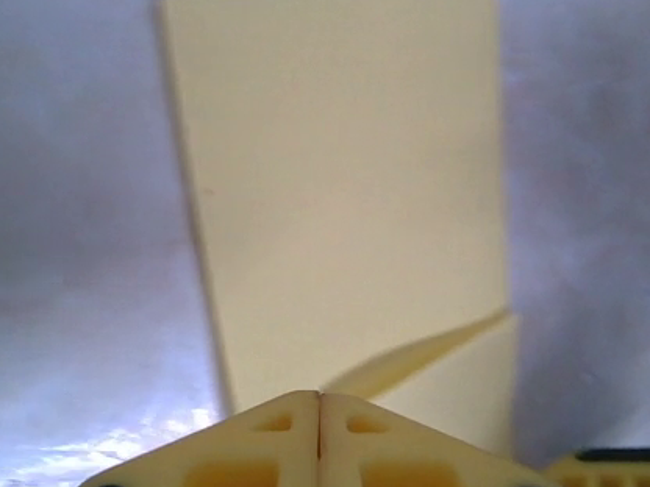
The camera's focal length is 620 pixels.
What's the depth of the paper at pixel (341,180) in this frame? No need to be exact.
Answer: ~15 cm
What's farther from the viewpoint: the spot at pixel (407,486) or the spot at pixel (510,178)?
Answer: The spot at pixel (510,178)
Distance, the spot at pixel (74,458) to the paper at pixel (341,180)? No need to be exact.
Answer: ~8 cm
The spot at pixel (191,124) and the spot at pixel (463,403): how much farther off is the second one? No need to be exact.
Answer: ~7 cm
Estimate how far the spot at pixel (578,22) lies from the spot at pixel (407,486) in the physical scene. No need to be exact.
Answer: ~18 cm
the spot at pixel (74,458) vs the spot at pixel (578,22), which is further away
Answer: The spot at pixel (578,22)
